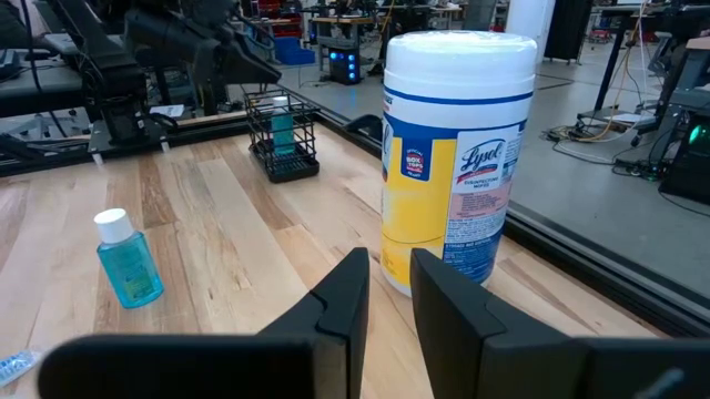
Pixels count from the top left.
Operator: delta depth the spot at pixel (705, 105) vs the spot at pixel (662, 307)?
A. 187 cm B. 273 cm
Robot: A
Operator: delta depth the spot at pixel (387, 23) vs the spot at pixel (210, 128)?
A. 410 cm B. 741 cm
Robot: A
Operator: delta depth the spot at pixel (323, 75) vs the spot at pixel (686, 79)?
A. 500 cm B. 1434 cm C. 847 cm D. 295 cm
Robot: D
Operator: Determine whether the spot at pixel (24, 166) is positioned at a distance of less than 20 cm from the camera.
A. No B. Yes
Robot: A
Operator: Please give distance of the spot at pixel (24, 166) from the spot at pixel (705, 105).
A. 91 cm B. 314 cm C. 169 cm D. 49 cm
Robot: B
